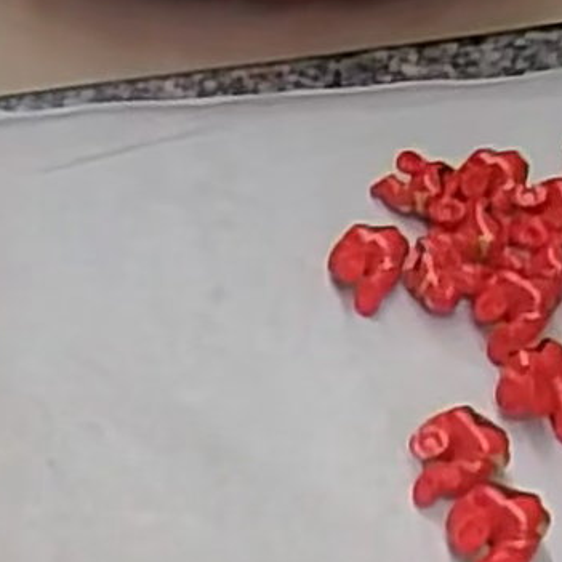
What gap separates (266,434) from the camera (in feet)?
0.952

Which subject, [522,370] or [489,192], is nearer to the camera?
[522,370]

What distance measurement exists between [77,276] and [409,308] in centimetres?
8.8

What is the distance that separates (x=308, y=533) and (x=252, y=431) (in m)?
0.032

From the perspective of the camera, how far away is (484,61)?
1.270ft

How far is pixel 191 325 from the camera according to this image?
0.313 metres

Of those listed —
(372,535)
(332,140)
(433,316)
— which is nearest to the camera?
(372,535)

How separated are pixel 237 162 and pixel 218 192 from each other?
0.041 ft

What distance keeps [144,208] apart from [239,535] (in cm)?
10.9

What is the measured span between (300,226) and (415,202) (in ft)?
0.105

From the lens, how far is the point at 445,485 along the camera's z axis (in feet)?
0.907

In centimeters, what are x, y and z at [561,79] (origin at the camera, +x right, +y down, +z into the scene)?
(8.5, -6.1, 37.5)

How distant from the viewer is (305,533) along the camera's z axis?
0.268 m

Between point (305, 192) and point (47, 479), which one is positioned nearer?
point (47, 479)

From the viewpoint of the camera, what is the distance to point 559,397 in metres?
0.291

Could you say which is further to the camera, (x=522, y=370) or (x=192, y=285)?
(x=192, y=285)

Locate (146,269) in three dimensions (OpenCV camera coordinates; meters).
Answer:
(-0.036, -0.003, 0.326)

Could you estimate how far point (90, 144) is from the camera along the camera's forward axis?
1.178ft

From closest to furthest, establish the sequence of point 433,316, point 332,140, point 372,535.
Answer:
1. point 372,535
2. point 433,316
3. point 332,140

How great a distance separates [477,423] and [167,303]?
87 millimetres

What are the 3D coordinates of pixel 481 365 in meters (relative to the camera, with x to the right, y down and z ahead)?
(0.049, 0.021, 0.308)

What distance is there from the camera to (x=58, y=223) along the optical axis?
33.9 cm

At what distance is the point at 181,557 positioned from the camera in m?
0.264
